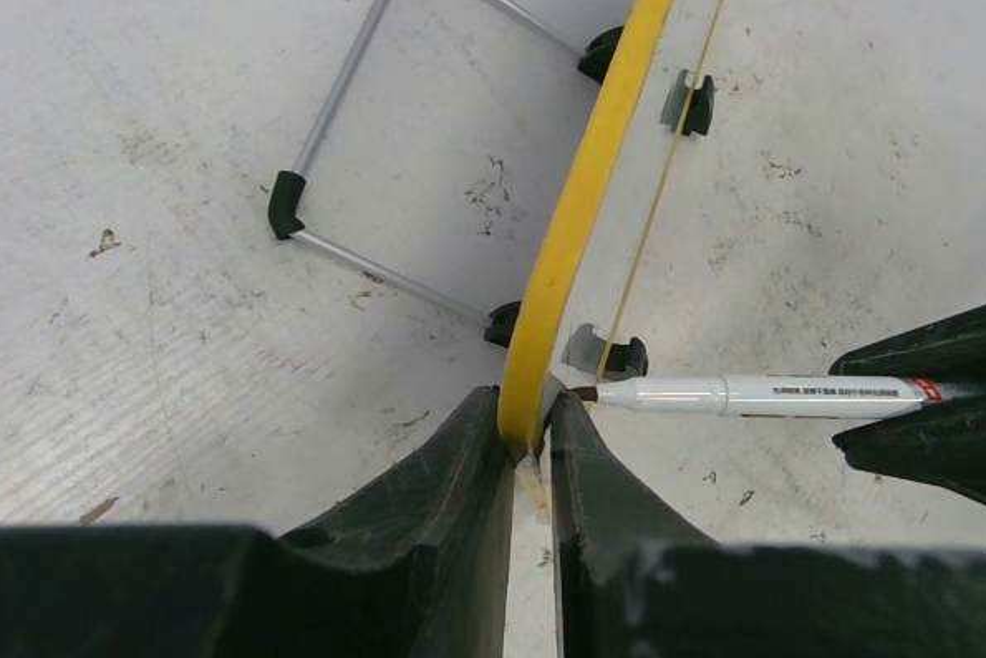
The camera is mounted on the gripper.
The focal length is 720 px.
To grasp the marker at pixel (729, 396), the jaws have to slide right.
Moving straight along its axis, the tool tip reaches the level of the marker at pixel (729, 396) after 0.8 cm.
